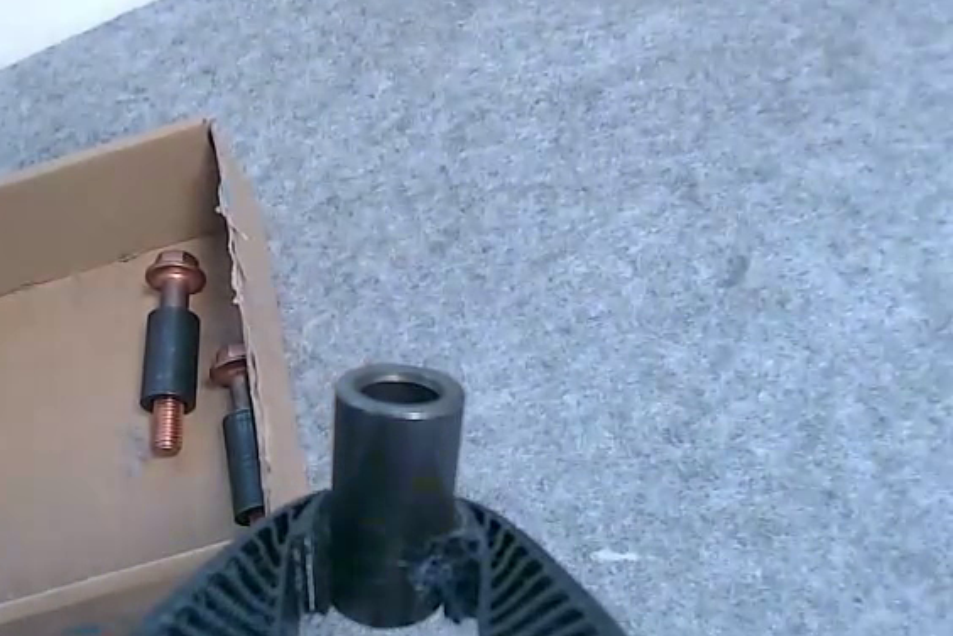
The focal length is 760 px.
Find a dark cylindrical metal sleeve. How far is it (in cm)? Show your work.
Pixel: (169, 361)
Edge pixels: (144, 358), (196, 361)
Apparent size = √((196 - 144)² + (361 - 358)²) = 52 px
Actual size ≈ 1.7 cm
Distance from the camera = focal length · actual size / apparent size = 760 · 1.7 / 52 = 24.8 cm
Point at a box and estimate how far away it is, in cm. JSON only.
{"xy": [12, 300], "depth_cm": 30.1}
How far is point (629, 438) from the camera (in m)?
0.235
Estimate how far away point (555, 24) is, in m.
0.318
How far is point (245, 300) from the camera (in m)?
0.225
